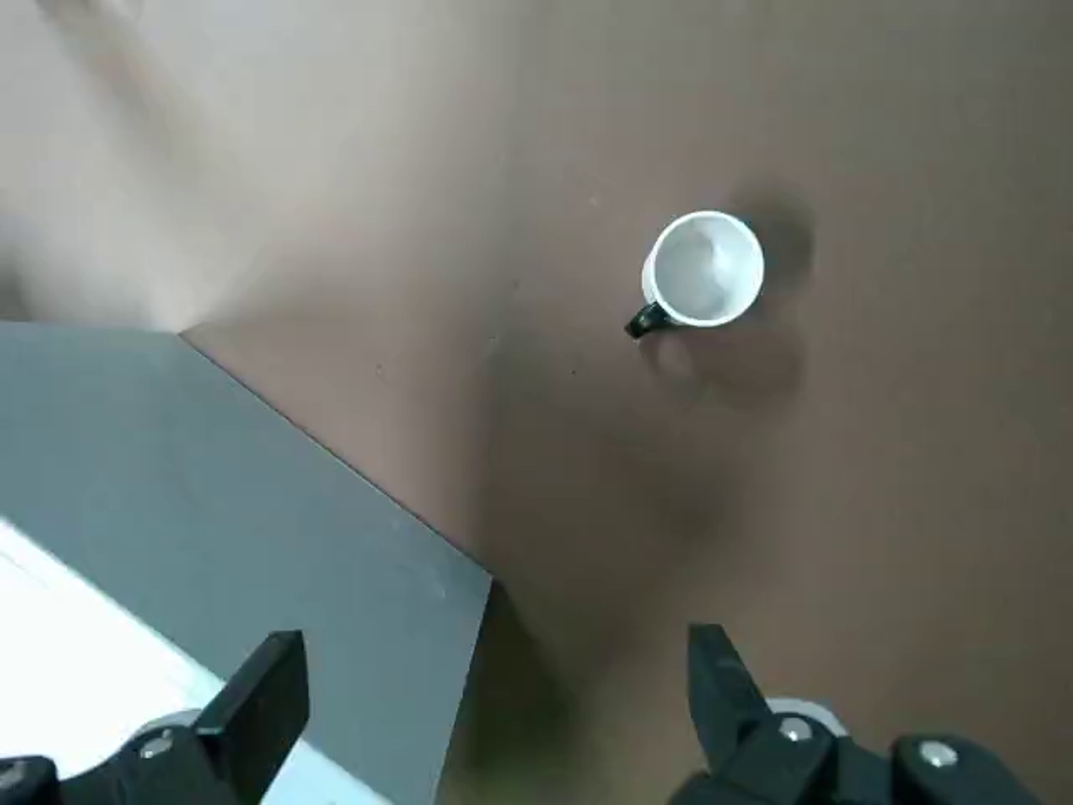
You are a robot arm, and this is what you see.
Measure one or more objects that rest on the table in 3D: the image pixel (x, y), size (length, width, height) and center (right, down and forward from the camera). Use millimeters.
white mug: [704, 269], [116, 99, 86], [134, -115, 573] mm

